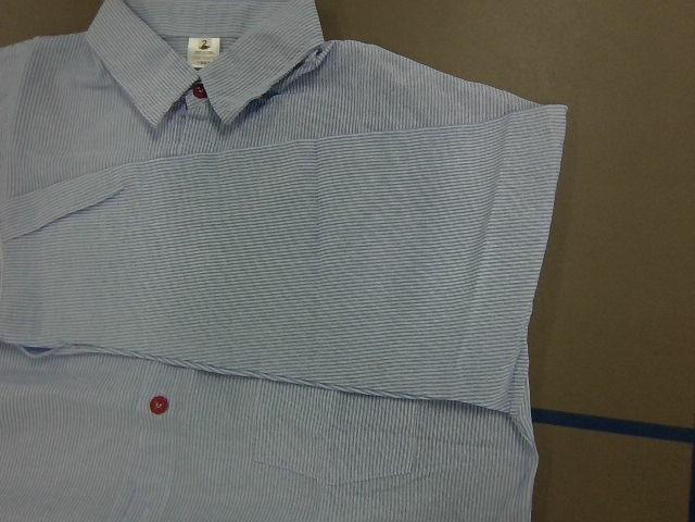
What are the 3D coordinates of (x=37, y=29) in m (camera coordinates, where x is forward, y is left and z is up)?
(0.415, 0.259, 0.190)

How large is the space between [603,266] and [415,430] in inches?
6.96

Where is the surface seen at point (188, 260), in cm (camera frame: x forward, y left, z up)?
(37.8, 12.1, -0.1)

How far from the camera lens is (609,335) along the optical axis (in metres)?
0.352

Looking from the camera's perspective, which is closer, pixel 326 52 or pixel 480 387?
pixel 480 387

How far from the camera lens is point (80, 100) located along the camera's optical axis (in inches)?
15.89

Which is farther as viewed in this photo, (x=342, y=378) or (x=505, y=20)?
(x=505, y=20)

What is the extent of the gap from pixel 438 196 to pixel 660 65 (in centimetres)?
19.1

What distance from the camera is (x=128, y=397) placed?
369 millimetres

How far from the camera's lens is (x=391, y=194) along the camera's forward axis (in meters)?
0.373

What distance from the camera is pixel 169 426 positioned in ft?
1.195

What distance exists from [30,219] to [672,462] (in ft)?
1.645

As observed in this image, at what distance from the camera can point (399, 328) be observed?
360 millimetres

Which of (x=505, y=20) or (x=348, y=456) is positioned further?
(x=505, y=20)

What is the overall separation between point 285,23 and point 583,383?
1.125ft

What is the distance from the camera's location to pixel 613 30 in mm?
376

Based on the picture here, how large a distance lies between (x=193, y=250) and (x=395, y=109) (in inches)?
7.35

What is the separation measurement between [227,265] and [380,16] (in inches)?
8.92

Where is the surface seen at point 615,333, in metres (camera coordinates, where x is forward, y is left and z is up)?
(0.352, -0.187, -0.052)

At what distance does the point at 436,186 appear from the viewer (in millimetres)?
371

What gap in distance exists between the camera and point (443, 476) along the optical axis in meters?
0.346
